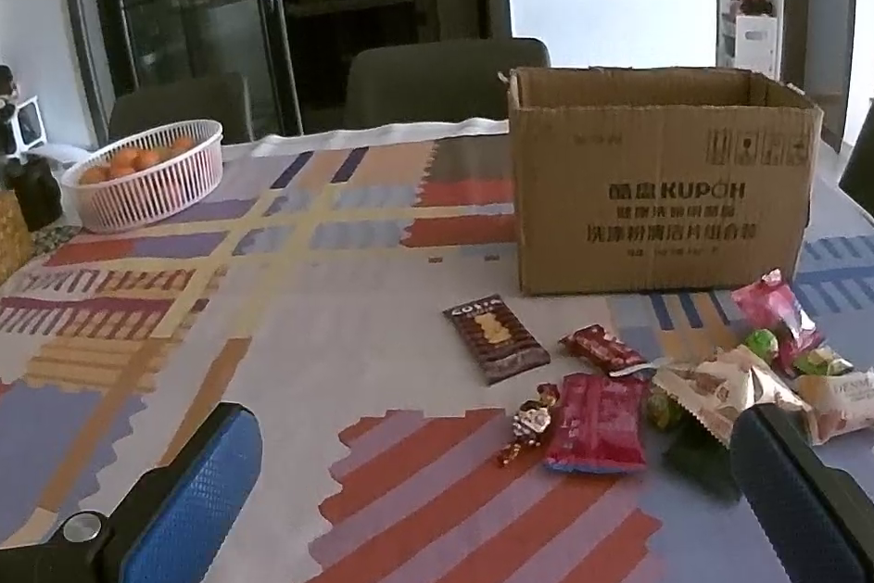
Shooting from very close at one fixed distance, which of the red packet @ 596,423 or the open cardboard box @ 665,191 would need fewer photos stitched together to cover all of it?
The red packet
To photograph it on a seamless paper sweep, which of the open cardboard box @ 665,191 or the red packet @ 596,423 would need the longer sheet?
The open cardboard box
